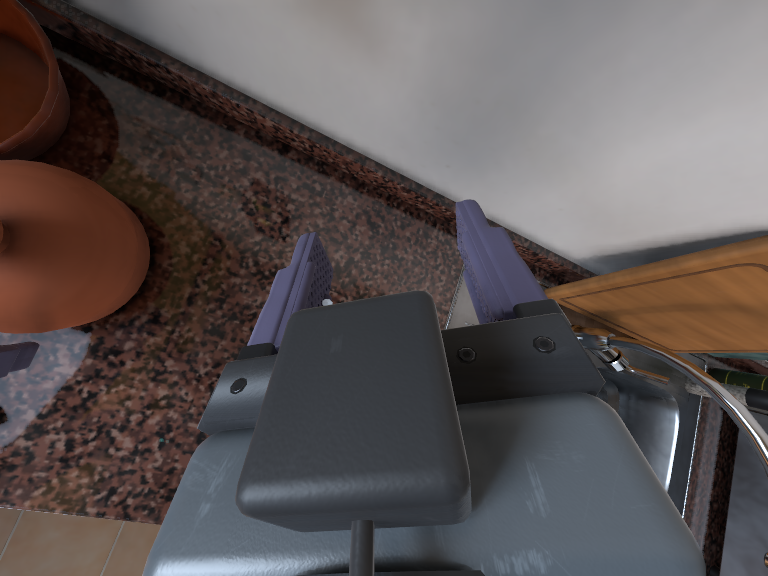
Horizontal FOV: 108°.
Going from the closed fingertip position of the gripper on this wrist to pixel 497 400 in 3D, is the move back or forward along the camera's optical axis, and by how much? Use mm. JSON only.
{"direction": "back", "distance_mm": 95}

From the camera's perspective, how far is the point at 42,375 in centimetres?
36.4

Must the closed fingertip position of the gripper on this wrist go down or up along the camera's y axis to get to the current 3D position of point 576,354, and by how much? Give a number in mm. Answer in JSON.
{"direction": "down", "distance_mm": 42}

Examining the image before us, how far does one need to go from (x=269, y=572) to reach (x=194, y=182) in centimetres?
51.0

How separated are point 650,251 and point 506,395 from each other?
58.0cm

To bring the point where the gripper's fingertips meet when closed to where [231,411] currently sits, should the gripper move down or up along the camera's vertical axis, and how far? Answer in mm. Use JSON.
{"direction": "down", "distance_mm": 59}

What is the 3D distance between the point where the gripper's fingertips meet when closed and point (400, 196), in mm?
386

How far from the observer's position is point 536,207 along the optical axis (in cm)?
44.5

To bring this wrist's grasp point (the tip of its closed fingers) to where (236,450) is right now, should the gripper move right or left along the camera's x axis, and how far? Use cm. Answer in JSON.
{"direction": "left", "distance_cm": 3.6}

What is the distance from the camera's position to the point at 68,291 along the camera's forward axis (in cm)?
30.8

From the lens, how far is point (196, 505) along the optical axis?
0.056 meters

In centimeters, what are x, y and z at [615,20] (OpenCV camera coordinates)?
(16.6, -19.2, 20.1)

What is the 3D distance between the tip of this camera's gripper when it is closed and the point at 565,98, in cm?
25.3

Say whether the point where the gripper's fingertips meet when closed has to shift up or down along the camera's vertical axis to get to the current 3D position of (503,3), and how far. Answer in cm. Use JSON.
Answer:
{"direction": "up", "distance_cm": 18.8}

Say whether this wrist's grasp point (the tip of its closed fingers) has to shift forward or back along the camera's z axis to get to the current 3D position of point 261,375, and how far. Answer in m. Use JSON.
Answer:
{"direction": "back", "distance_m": 0.079}

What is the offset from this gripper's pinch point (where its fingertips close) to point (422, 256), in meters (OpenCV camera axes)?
(0.071, -0.033, 0.379)

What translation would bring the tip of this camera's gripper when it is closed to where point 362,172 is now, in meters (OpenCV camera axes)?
(-0.039, -0.169, 0.320)

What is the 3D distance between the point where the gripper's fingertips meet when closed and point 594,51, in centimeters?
23.9

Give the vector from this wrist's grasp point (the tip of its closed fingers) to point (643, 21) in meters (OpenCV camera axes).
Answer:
(0.179, -0.160, 0.040)

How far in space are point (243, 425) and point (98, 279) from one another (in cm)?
39.4
